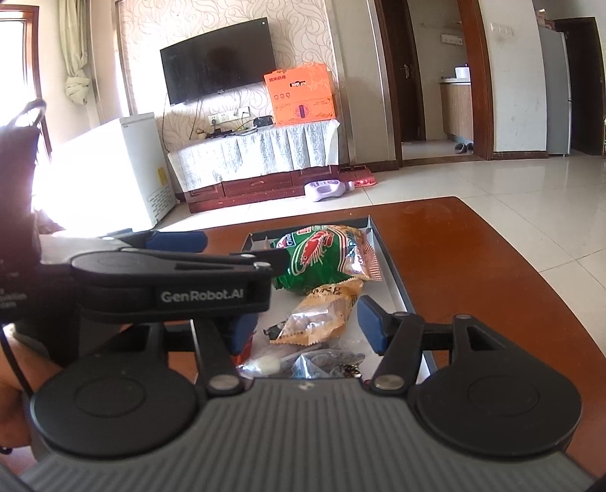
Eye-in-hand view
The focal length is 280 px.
The scene depth at the tray located at (389, 261) is 0.29 metres.
The scene depth at the tan packet located at (322, 314) is 0.23 metres.
The scene depth at the white chest freezer located at (113, 170) is 1.62 metres.
